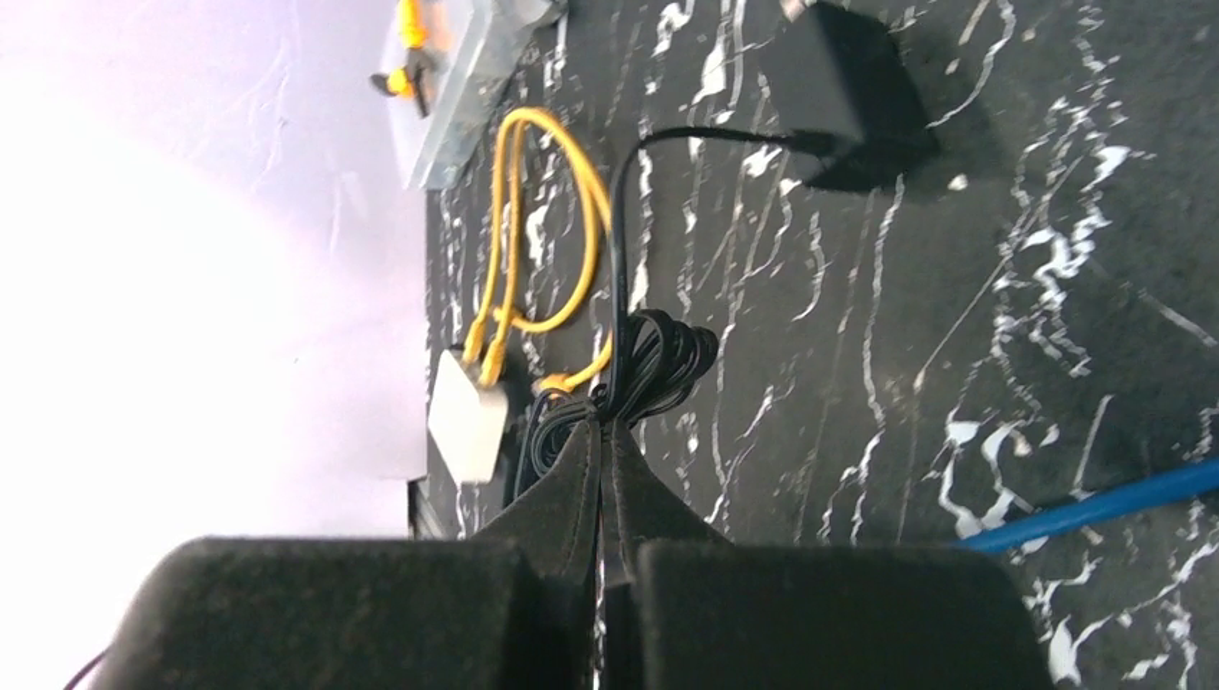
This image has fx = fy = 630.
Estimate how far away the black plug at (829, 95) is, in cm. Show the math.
Physical size ≈ 3.8 cm
Edge pixels: (778, 114), (902, 69)
Size in pixels = sqrt((902 - 778)^2 + (114 - 69)^2) = 132 px
Distance = focal length * physical size / size in pixels = 630 * 3.8 / 132 = 18.1 cm
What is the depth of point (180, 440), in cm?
61.3
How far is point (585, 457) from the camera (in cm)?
11.4
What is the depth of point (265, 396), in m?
0.641
